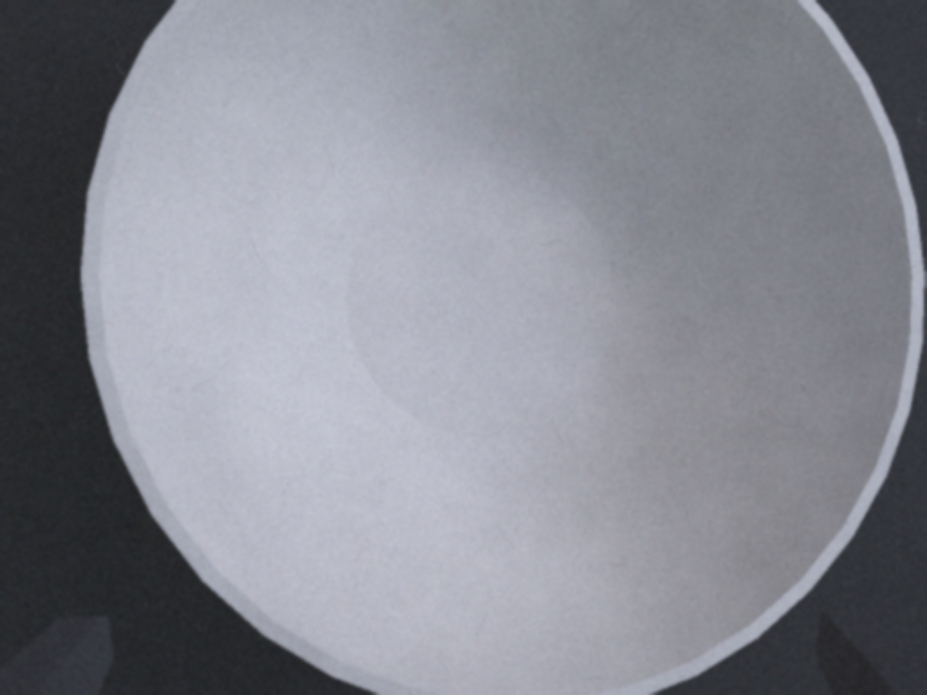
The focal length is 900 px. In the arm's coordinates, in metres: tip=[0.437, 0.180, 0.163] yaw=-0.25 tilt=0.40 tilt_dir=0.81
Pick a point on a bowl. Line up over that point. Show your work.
Bowl: at (504, 324)
Where the gripper would land: (381, 525)
Gap right in the picture ≈ 0.033 m
Gap up in the picture ≈ 0.048 m
Picture right, in the arm's axes = (cos(yaw), sin(yaw)) = (cos(-0.25), sin(-0.25)) = (0.969, -0.247)
Picture up, in the arm's axes = (-sin(yaw), cos(yaw)) = (0.247, 0.969)
Move = gap right × picture right + gap up × picture up = 0.033 × (0.969, -0.247) + 0.048 × (0.247, 0.969) = (0.044, 0.038) m
Goal = tip + move = (0.437, 0.180) + (0.044, 0.038) = (0.481, 0.218) m
Length of the move = √(0.044² + 0.038²) = 0.058 m
Lined up already (within 0.02 m)? 0.058 ≥ 0.02, so no
